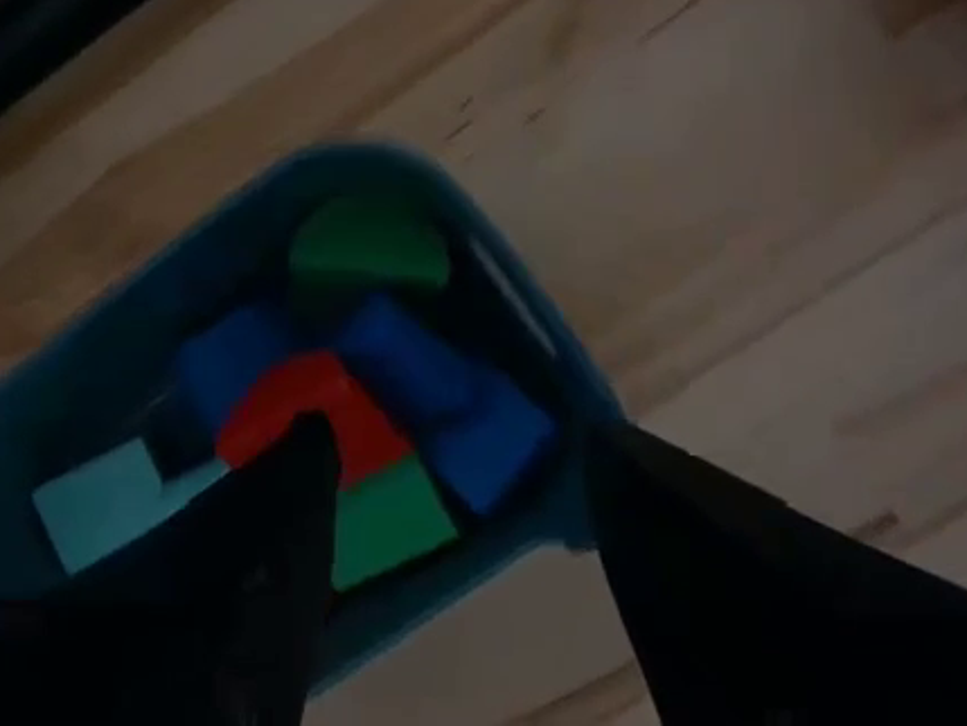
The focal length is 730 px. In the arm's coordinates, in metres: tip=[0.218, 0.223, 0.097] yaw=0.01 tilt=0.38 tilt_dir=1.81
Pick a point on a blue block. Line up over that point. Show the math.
Blue block: at (483, 452)
Spot straight below the gripper: (475, 411)
Error right in the image ≈ 0.002 m
Error up in the image ≈ -0.010 m
Image right, in the arm's axes = (cos(yaw), sin(yaw)) = (cos(0.01), sin(0.01)) = (1.000, 0.010)
Image up, in the arm's axes = (-sin(yaw), cos(yaw)) = (-0.010, 1.000)
Move = error right · image right + error up · image up = 0.002 · (1.000, 0.010) + (-0.010) · (-0.010, 1.000) = (0.002, -0.010) m
Goal = tip + move = (0.218, 0.223) + (0.002, -0.010) = (0.220, 0.213) m
Distance to move = √(0.002² + (-0.010)²) = 0.010 m
Already lined up (within 0.02 m)? 0.010 < 0.02, so yes
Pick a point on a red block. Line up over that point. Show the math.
Red block: at (307, 384)
Spot straight below the gripper: (475, 411)
Error right in the image ≈ -0.039 m
Error up in the image ≈ 0.007 m
Image right, in the arm's axes = (cos(yaw), sin(yaw)) = (cos(0.01), sin(0.01)) = (1.000, 0.010)
Image up, in the arm's axes = (-sin(yaw), cos(yaw)) = (-0.010, 1.000)
Move = error right · image right + error up · image up = -0.039 · (1.000, 0.010) + 0.007 · (-0.010, 1.000) = (-0.039, 0.007) m
Goal = tip + move = (0.218, 0.223) + (-0.039, 0.007) = (0.179, 0.230) m
Distance to move = √((-0.039)² + 0.007²) = 0.040 m
Already lined up (within 0.02 m)? 0.040 ≥ 0.02, so no
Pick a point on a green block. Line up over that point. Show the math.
Green block: at (393, 524)
Spot straight below the gripper: (475, 411)
Error right in the image ≈ -0.020 m
Error up in the image ≈ -0.029 m
Image right, in the arm's axes = (cos(yaw), sin(yaw)) = (cos(0.01), sin(0.01)) = (1.000, 0.010)
Image up, in the arm's axes = (-sin(yaw), cos(yaw)) = (-0.010, 1.000)
Move = error right · image right + error up · image up = -0.020 · (1.000, 0.010) + (-0.029) · (-0.010, 1.000) = (-0.020, -0.029) m
Goal = tip + move = (0.218, 0.223) + (-0.020, -0.029) = (0.198, 0.194) m
Distance to move = √((-0.020)² + (-0.029)²) = 0.035 m
Already lined up (within 0.02 m)? 0.035 ≥ 0.02, so no
